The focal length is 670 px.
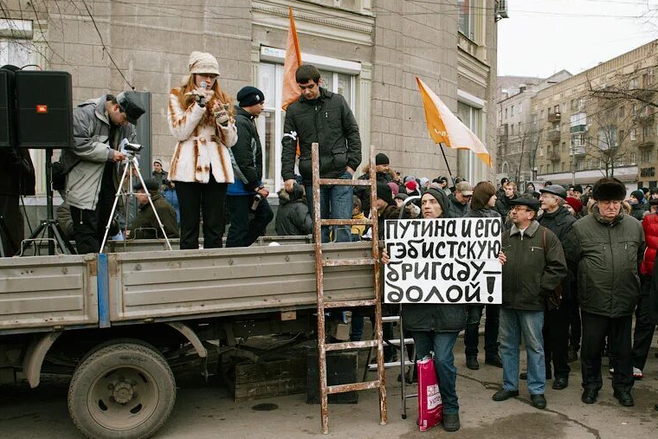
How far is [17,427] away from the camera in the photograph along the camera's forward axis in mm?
5533

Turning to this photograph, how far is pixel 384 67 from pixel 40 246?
37.9 ft

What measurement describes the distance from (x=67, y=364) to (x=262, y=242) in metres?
2.81

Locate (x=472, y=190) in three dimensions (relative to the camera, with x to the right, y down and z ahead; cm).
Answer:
(182, -36, 851)

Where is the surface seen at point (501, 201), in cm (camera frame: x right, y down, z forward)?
(281, -30, 1088)

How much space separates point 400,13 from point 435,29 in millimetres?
1632

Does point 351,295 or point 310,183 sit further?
point 310,183

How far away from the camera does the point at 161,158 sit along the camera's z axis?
1302cm

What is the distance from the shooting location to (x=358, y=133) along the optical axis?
267 inches

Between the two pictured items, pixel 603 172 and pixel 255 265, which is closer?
pixel 255 265

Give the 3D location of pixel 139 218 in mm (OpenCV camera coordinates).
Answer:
(-2389, -11, 8538)

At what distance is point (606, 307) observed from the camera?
6.30m

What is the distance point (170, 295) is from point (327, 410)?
1.80 metres

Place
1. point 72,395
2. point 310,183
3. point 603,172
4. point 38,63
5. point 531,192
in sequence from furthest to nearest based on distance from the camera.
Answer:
point 603,172 → point 38,63 → point 531,192 → point 310,183 → point 72,395

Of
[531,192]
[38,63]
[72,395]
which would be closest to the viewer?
[72,395]

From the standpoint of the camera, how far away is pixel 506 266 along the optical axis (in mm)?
6254

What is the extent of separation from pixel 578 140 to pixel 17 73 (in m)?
73.0

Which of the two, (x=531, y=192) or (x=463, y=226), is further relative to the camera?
(x=531, y=192)

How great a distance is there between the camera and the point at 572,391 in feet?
22.0

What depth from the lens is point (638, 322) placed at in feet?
24.1

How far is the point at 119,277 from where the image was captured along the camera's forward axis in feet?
16.0

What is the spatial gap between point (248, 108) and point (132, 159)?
4.12ft

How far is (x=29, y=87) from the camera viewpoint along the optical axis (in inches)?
226
